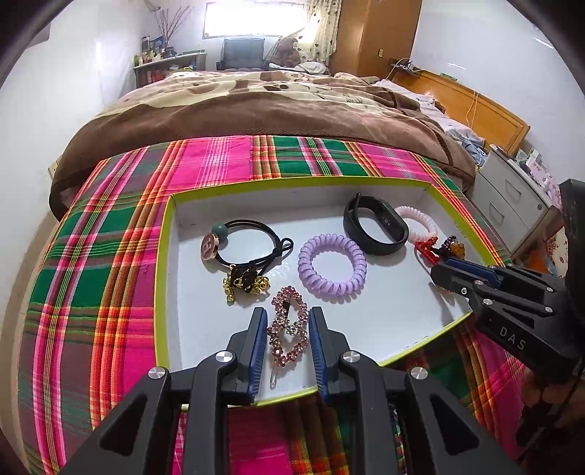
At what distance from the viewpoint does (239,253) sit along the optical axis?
0.540 ft

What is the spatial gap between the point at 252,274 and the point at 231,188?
7.6 centimetres

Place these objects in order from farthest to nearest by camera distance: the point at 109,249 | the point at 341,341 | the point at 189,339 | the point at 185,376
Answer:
1. the point at 109,249
2. the point at 189,339
3. the point at 341,341
4. the point at 185,376

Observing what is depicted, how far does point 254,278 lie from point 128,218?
14.9 centimetres

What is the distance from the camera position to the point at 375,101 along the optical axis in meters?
0.949

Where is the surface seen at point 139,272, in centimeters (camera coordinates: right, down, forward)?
(-11.5, 1.3, 14.5)

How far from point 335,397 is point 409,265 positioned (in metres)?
0.149

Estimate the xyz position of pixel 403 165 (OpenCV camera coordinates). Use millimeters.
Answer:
(185, -146, 311)

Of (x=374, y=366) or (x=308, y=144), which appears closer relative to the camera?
(x=374, y=366)

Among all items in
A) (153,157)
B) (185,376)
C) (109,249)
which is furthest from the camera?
(153,157)

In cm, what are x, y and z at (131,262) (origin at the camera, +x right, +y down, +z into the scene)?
(-12.8, 0.6, 15.0)

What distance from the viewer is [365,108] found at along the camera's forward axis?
0.798 m

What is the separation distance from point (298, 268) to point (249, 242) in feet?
0.145

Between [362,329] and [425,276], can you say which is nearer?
[362,329]

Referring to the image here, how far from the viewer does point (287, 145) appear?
291 millimetres

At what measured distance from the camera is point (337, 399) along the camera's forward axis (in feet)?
0.212

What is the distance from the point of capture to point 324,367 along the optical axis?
0.246 feet

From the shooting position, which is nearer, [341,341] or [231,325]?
[341,341]

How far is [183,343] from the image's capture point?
11.9 cm

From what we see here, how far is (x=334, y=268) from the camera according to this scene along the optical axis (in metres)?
0.166

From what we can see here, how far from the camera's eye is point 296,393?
0.083 m

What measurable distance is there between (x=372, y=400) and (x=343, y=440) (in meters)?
0.073

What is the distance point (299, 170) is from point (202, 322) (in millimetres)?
197
